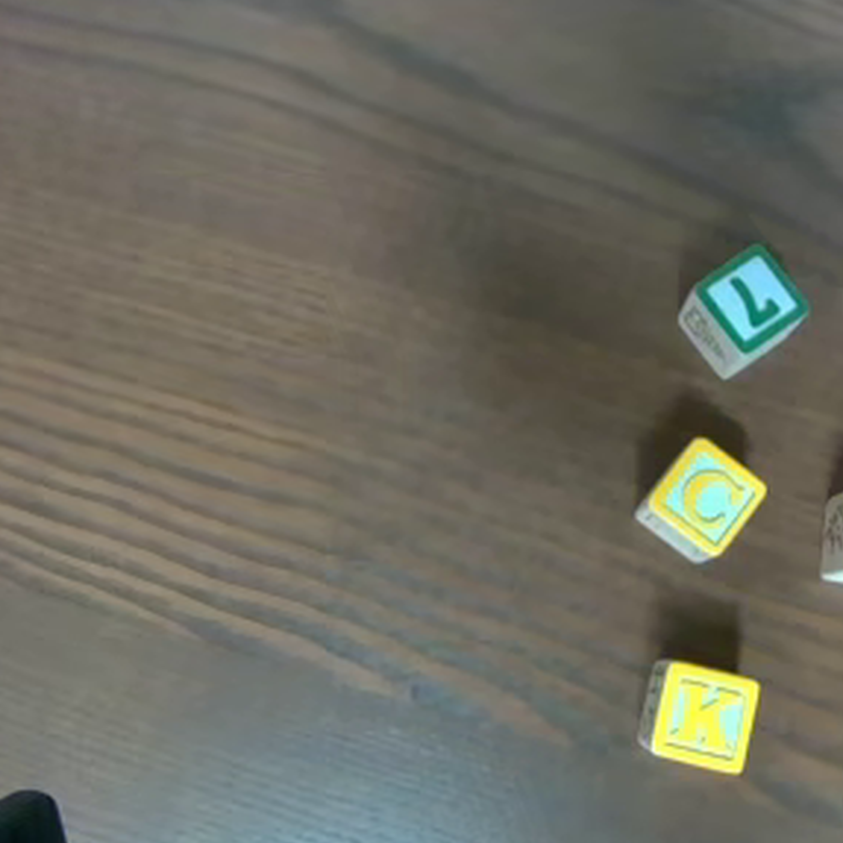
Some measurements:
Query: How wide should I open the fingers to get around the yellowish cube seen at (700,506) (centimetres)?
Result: 3.1 centimetres.
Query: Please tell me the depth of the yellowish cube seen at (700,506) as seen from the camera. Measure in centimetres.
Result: 31.4 centimetres.
